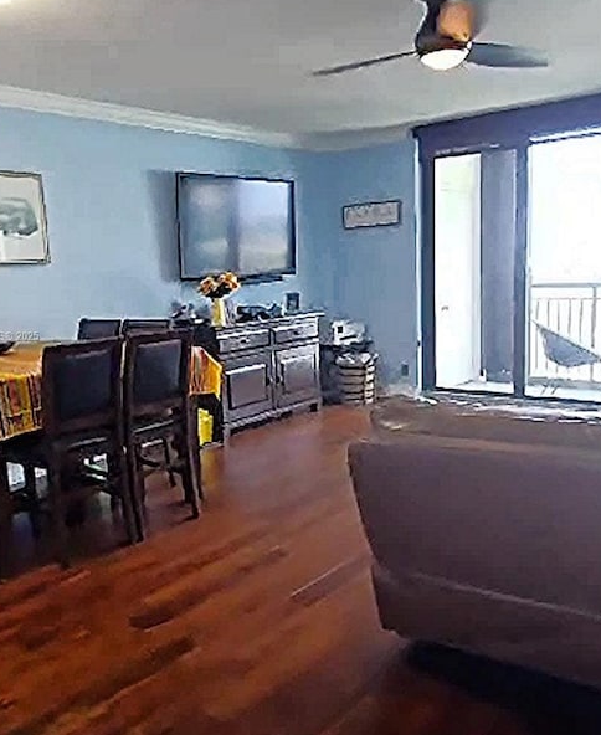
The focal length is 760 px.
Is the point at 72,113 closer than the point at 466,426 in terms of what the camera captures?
No

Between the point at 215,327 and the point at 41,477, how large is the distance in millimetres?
1559

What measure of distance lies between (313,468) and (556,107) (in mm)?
3305

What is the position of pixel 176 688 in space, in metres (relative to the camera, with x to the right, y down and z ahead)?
(-0.37, 0.96, 2.32)

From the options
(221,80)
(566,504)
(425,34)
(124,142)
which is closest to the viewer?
(566,504)

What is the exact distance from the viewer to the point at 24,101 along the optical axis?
445 cm

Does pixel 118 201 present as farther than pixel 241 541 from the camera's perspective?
Yes

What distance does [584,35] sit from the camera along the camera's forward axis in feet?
12.4

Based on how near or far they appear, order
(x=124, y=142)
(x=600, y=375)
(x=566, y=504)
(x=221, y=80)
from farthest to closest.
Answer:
(x=600, y=375)
(x=124, y=142)
(x=221, y=80)
(x=566, y=504)

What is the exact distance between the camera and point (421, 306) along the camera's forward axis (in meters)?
6.64

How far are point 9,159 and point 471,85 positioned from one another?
2896 mm

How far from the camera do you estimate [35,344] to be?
443 cm

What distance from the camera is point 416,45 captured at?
3065mm

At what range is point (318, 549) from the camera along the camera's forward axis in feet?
11.1

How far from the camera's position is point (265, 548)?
3.41 meters

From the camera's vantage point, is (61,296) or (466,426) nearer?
(466,426)

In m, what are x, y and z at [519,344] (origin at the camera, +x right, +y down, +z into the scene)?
(1.79, -0.19, 6.30)

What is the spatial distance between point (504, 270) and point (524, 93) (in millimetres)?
2178

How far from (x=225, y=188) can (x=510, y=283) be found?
9.54 feet

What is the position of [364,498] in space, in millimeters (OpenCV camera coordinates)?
(198, 405, 2392)

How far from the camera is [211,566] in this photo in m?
3.22

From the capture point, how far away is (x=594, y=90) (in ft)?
17.1

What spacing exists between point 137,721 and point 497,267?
19.2ft
